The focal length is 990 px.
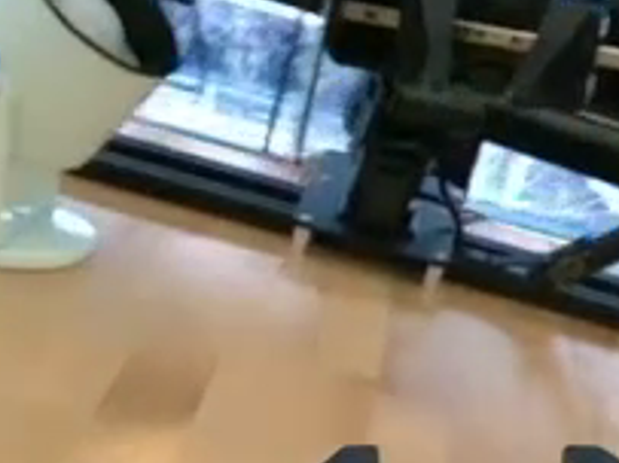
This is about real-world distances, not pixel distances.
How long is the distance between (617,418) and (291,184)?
338 mm

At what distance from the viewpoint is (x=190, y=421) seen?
1.689ft

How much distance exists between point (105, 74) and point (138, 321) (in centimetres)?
14.5

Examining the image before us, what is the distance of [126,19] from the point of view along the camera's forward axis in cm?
62.5

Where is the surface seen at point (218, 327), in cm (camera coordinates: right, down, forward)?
(-5.6, 6.1, 61.9)

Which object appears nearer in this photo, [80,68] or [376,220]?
[80,68]

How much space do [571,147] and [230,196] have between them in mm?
318

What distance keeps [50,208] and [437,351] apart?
0.915 feet

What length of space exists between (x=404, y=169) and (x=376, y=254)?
7.0 cm

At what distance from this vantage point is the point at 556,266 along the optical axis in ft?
2.554

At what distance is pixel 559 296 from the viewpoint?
779 mm

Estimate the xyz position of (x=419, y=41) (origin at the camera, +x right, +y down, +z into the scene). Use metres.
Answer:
(0.058, -0.097, 0.516)

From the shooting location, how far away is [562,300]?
30.67 inches

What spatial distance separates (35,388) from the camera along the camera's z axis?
0.508 m

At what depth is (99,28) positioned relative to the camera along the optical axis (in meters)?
0.605

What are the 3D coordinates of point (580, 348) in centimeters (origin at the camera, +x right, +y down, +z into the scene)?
(20.6, 8.9, 73.0)

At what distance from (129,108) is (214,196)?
0.644ft

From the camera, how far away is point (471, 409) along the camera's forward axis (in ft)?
1.959

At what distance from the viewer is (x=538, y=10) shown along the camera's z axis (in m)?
0.531
